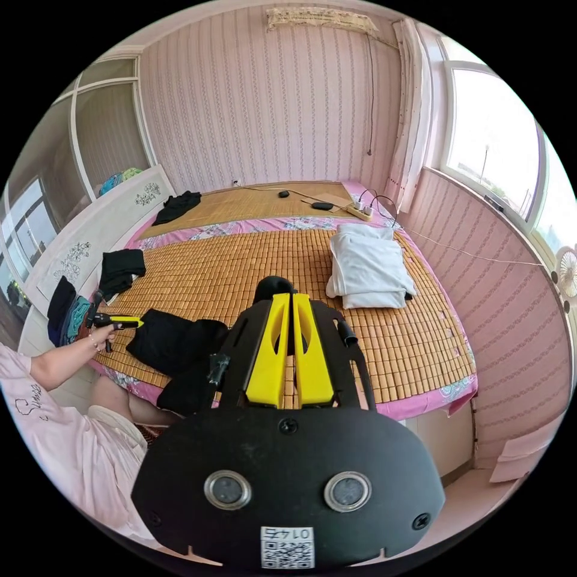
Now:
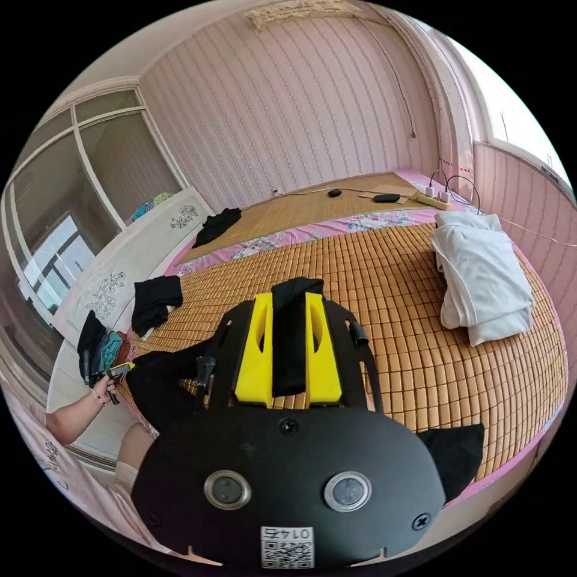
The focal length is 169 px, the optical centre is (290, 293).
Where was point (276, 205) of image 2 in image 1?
[233, 196]
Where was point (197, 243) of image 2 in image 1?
[157, 221]
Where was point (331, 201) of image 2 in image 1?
[278, 201]
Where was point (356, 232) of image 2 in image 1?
[288, 230]
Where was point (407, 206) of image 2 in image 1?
[336, 215]
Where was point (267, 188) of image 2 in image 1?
[228, 178]
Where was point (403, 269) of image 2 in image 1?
[311, 259]
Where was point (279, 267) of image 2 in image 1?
[227, 250]
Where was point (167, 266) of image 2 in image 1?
[128, 240]
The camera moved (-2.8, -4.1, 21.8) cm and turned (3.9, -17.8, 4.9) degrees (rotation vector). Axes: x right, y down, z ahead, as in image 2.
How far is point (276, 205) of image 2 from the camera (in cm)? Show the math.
Same point in image 1: (233, 196)
Lens distortion: too large to triangulate
Depth by eye ≈ 112.0 cm
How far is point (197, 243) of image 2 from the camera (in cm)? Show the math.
Same point in image 1: (157, 221)
Lens distortion: too large to triangulate
Depth by eye ≈ 118.2 cm
